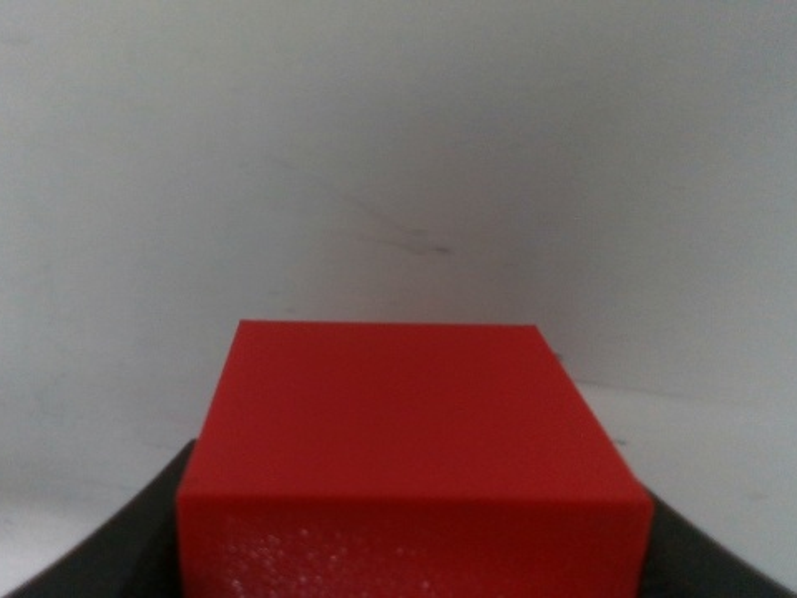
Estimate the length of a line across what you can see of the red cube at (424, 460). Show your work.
Real span: about 5.3 cm
Endpoints: (191, 460), (620, 460)
Span in pixels = 620 - 191 = 429 px
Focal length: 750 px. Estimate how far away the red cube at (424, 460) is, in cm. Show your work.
Distance from the camera = focal length * real span / span in pixels = 750 * 5.3 / 429 = 9.3 cm
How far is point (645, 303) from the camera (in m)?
0.156
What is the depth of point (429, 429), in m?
0.100
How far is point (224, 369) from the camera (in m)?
0.115
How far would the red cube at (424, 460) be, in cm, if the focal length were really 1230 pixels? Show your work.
Distance from the camera = focal length * real span / span in pixels = 1230 * 5.3 / 429 = 15.2 cm
